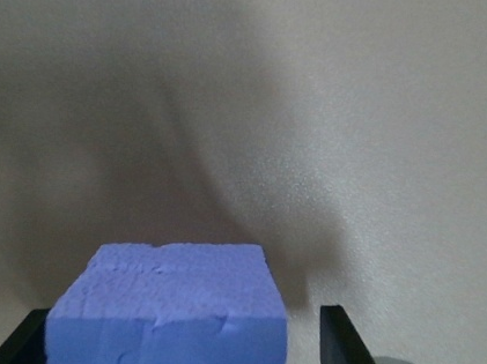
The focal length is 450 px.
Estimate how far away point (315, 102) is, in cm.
15.9
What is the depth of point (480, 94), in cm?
16.0
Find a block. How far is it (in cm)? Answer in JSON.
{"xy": [168, 335], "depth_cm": 10.6}
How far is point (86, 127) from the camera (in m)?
0.158
